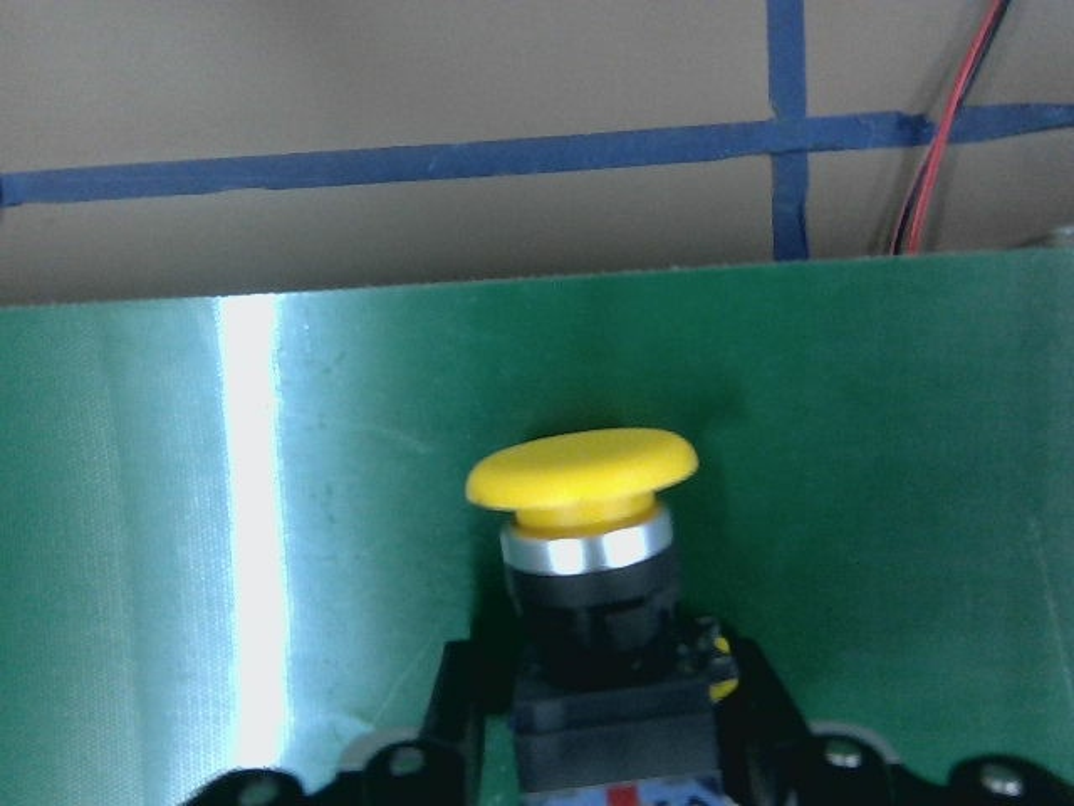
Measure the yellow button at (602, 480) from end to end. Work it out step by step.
Physical span ≈ 4.1 cm
Edge pixels: (469, 497), (695, 469)
Span in pixels = sqrt((695 - 469)^2 + (497 - 469)^2) = 228 px
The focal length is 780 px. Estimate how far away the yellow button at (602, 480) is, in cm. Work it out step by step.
Depth = focal length * physical span / span in pixels = 780 * 4.1 / 228 = 14.0 cm
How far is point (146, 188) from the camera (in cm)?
23.2
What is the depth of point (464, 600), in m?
0.16
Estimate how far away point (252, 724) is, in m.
0.16
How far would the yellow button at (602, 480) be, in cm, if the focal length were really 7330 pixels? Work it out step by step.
Depth = focal length * physical span / span in pixels = 7330 * 4.1 / 228 = 131.8 cm
